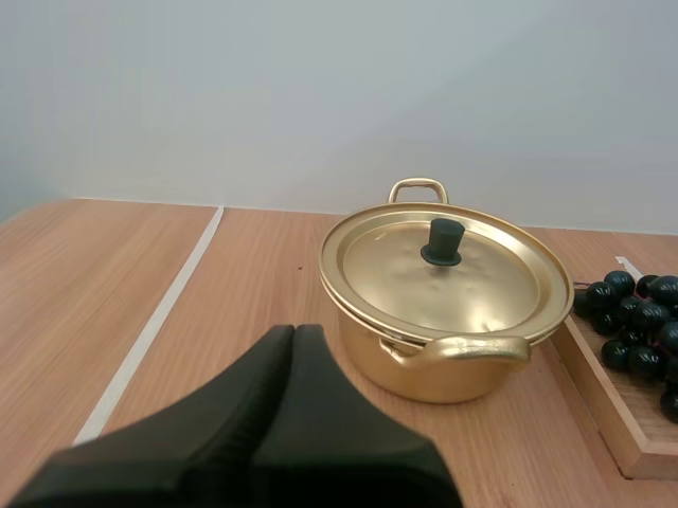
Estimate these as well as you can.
What's the range from the camera to the spot at pixel (153, 233)?
Options: 441mm | 853mm | 228mm
=> 441mm
Tell me the distance from the viewpoint to the black knob at pixel (443, 243).
Options: 2889mm | 276mm | 604mm | 1321mm
=> 276mm
Is it the spot at pixel (16, 375) or the spot at pixel (576, 120) that's farther from the camera?
Options: the spot at pixel (16, 375) | the spot at pixel (576, 120)
=> the spot at pixel (576, 120)
How much distance separates the camera from the spot at pixel (362, 285)?
Options: 176mm | 269mm | 115mm
=> 269mm
